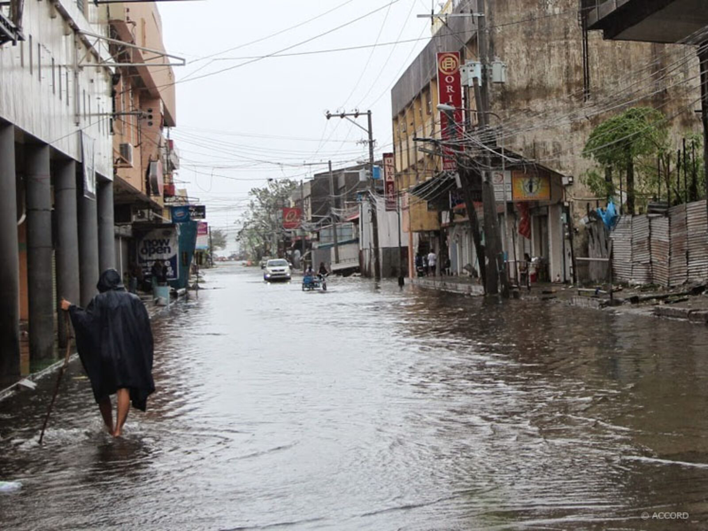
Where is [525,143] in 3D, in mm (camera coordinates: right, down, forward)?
(7231, -5159, 42656)

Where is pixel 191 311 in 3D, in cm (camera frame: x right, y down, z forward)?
(-550, 155, 3428)

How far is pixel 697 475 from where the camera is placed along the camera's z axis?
275 inches

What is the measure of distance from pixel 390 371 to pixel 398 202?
5025 centimetres

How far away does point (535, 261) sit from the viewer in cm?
4341

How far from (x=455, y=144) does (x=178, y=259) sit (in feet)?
61.2

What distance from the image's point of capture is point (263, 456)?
8.42 meters

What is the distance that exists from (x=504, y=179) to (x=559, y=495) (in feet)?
105

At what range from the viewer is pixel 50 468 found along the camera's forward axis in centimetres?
813

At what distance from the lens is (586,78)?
42312 mm

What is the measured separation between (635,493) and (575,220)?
34960 mm

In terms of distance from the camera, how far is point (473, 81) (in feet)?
115

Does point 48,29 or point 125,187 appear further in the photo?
point 125,187

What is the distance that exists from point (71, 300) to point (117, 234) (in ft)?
74.7

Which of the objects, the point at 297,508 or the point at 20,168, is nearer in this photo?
the point at 297,508

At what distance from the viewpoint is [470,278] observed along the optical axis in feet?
170

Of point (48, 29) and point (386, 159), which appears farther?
point (386, 159)

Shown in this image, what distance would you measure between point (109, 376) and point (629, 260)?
81.2ft

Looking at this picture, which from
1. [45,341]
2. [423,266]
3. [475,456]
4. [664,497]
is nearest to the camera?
[664,497]

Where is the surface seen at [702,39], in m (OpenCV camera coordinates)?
(8.07, -5.25, 23.47)

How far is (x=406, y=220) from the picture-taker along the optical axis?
70188mm

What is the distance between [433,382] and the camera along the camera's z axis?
42.5 ft

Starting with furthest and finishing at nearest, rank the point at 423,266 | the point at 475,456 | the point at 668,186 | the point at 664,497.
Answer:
the point at 423,266 → the point at 668,186 → the point at 475,456 → the point at 664,497
